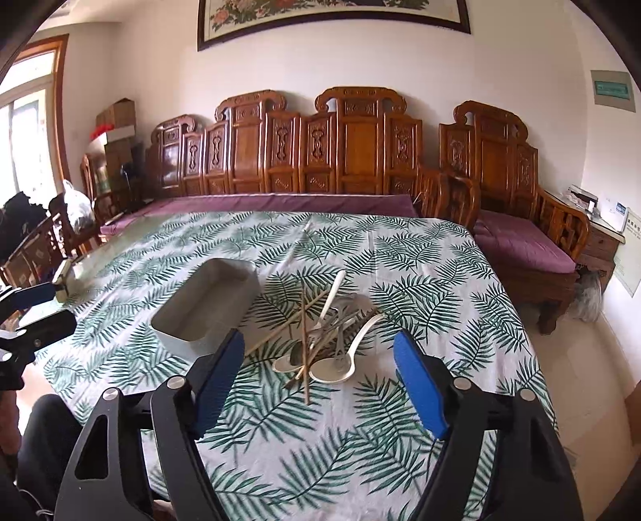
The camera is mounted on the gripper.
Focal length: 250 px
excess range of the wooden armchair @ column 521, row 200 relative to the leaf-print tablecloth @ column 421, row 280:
59.9 cm
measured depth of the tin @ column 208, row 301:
44.0 cm
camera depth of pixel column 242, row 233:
69.3 cm
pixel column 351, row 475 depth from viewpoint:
19.3 cm
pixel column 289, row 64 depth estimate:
111.4 cm
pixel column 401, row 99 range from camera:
106.9 cm
